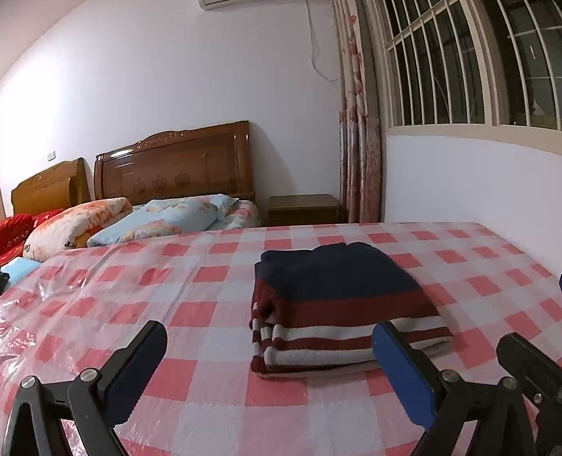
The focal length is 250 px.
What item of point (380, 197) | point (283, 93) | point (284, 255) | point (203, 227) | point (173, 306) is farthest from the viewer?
point (283, 93)

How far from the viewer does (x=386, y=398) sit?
166 millimetres

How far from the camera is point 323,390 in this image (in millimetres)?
188

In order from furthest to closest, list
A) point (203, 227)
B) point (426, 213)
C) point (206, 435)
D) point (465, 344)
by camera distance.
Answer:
point (203, 227)
point (426, 213)
point (465, 344)
point (206, 435)

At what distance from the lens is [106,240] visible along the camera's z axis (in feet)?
3.060

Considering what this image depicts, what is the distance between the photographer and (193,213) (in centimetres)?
118.6

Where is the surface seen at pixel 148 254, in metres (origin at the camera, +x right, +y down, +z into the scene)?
(-0.290, 0.056, 0.495)

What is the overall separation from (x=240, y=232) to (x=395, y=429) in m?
0.524

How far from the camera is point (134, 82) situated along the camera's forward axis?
1653 millimetres

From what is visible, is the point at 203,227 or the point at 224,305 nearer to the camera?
the point at 224,305

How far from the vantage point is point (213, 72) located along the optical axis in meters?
1.661

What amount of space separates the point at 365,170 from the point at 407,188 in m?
0.352

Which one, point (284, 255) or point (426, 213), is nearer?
point (284, 255)

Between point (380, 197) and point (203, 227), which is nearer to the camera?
point (203, 227)

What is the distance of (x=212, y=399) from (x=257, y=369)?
0.054 metres

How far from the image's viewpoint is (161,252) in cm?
50.8

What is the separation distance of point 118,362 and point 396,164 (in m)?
1.401

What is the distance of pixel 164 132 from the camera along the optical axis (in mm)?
1794

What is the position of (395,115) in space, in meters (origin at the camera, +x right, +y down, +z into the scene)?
(0.639, -0.636, 1.191)

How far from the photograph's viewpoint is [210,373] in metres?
0.212

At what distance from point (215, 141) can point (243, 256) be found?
5.083ft

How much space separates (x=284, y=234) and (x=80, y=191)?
2.386 metres

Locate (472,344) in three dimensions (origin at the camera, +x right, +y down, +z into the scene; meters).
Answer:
(0.221, 0.127, 0.200)
